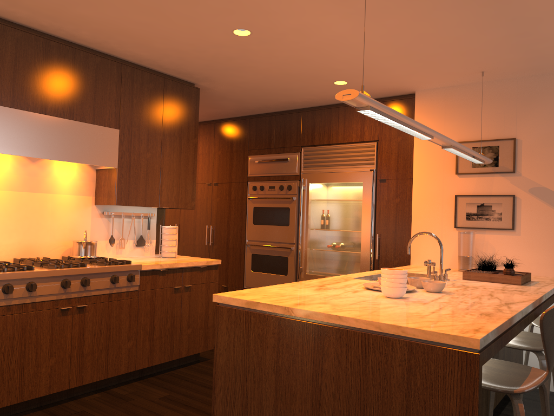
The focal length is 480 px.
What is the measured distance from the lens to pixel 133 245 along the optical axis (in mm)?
4434

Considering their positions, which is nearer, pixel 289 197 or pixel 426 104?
pixel 426 104

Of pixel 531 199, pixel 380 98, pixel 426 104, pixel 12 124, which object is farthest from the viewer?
pixel 380 98

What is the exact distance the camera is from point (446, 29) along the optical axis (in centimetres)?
316

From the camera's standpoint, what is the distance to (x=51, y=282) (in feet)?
10.3

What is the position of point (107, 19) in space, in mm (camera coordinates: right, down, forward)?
(-1127, -1253, 3189)

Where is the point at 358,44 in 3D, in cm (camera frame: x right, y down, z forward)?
(59, -118, 347)

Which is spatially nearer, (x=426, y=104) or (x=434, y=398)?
(x=434, y=398)

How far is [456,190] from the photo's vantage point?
14.4 ft

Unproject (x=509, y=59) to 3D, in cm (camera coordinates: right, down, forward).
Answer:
(179, -114, 369)

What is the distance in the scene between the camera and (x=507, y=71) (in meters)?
3.97

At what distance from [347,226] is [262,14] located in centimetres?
263

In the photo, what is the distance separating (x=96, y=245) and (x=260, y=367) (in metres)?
2.20

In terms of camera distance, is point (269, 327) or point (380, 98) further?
point (380, 98)

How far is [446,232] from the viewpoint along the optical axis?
14.5 feet

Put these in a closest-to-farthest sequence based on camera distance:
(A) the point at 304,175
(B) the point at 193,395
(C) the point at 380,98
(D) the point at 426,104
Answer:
1. (B) the point at 193,395
2. (D) the point at 426,104
3. (C) the point at 380,98
4. (A) the point at 304,175

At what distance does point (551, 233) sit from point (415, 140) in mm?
1442

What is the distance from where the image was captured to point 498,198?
414 cm

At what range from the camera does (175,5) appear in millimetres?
2940

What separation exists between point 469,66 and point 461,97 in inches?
21.2

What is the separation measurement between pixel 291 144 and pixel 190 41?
7.27ft

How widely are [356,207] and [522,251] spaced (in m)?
1.62

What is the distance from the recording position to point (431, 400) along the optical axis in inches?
68.8
